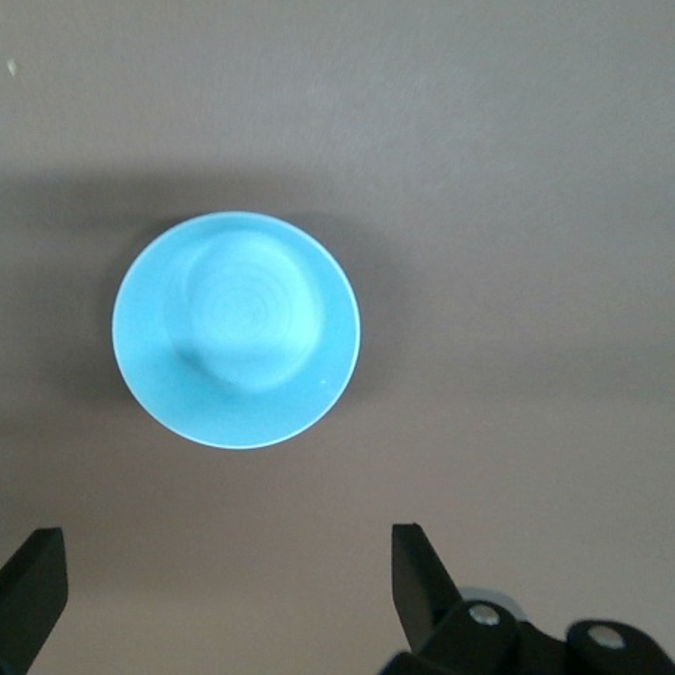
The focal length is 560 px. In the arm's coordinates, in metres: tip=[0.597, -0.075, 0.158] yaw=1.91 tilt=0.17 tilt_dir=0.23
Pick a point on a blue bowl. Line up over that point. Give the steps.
Blue bowl: at (238, 324)
Where the gripper would land: (249, 360)
Gap right in the picture ≈ -0.007 m
Gap up in the picture ≈ 0.020 m
Picture right, in the arm's axes = (cos(yaw), sin(yaw)) = (cos(1.91), sin(1.91)) = (-0.333, 0.943)
Picture up, in the arm's axes = (-sin(yaw), cos(yaw)) = (-0.943, -0.333)
Move = gap right * picture right + gap up * picture up = -0.007 * (-0.333, 0.943) + 0.020 * (-0.943, -0.333) = (-0.017, -0.013) m
New position = tip + move = (0.597, -0.075) + (-0.017, -0.013) = (0.580, -0.088) m
Length of the move = sqrt((-0.017)^2 + (-0.013)^2) = 0.021 m
Lined up before moving (within 0.02 m)? 0.021 >= 0.02, so no
